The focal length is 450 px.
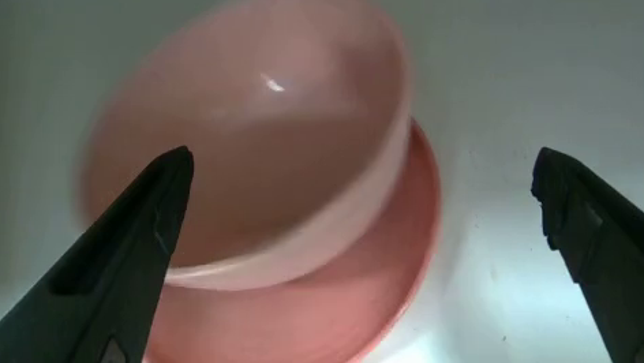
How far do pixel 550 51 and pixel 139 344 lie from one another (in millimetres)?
232

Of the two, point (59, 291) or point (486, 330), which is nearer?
point (59, 291)

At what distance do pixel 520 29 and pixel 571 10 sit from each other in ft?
0.095

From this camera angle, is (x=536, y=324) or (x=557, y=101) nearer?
(x=536, y=324)

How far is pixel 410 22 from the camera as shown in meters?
0.274

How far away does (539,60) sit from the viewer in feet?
0.743

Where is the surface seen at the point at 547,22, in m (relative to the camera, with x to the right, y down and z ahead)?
(0.125, -0.088, 0.239)

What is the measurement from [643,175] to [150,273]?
0.624 feet

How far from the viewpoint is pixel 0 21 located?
1.601 feet

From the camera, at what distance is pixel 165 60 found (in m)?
0.212

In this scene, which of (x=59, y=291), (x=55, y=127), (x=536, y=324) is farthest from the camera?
(x=55, y=127)

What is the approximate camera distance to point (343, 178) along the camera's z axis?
209 mm

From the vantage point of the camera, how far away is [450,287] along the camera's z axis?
0.180 metres

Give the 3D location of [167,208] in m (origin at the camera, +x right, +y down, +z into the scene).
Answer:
(-0.037, 0.006, 0.105)

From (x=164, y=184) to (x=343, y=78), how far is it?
124 mm

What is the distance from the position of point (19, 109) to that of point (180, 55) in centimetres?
24.6

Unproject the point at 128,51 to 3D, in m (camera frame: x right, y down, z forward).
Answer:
(-0.160, -0.108, 0.365)

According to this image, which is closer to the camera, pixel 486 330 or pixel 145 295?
pixel 145 295

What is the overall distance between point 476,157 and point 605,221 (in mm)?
121

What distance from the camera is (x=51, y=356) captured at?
64mm

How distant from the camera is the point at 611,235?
0.087 m

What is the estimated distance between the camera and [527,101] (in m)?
0.216

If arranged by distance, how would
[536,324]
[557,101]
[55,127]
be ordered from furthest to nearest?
[55,127] > [557,101] > [536,324]
